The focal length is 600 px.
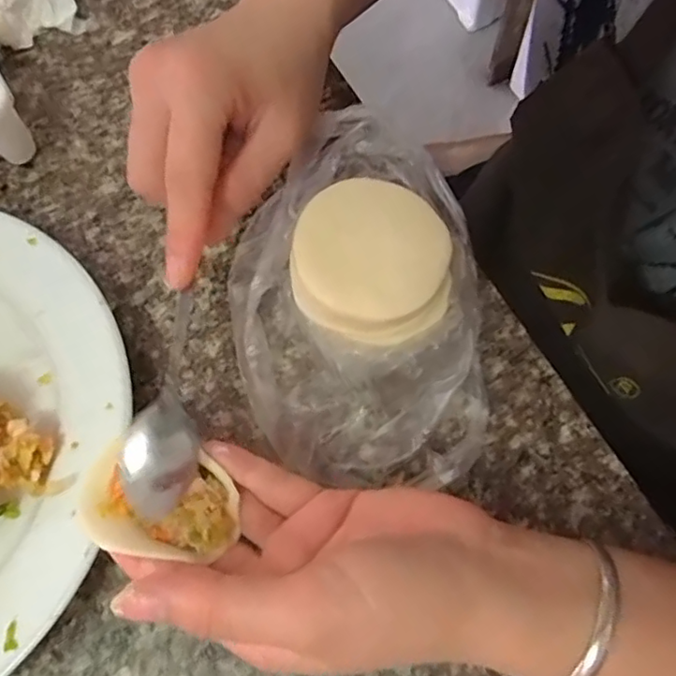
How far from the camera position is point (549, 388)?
29.2 cm

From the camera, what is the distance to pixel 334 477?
0.275m

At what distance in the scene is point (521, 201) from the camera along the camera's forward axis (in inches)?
13.00

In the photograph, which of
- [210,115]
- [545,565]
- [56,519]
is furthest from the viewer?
[56,519]

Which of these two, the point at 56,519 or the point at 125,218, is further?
the point at 125,218

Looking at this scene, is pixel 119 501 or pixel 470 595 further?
pixel 119 501

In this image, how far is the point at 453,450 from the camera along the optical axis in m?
0.273

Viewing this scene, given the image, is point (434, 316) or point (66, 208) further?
point (66, 208)

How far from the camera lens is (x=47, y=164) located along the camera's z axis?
34.5 centimetres

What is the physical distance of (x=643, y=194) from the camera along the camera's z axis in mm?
290

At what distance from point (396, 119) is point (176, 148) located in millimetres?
1132

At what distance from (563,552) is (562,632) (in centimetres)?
2.9

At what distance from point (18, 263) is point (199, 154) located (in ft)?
0.425

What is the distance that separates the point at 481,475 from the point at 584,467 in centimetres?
4.8

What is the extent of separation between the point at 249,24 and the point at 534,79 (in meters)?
0.171

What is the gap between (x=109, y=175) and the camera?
341 mm

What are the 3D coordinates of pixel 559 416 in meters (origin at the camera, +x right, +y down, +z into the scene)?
(0.106, 0.037, 0.287)

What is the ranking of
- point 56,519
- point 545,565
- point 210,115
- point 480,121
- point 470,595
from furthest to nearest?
point 480,121
point 56,519
point 210,115
point 545,565
point 470,595

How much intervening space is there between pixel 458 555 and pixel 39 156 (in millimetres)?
312

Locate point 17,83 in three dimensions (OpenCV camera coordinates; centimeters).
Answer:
(-19.6, -15.5, 36.7)

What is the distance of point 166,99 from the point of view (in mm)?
229

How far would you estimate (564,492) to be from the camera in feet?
0.898

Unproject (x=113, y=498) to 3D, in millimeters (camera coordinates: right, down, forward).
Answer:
(-89, 63, 237)
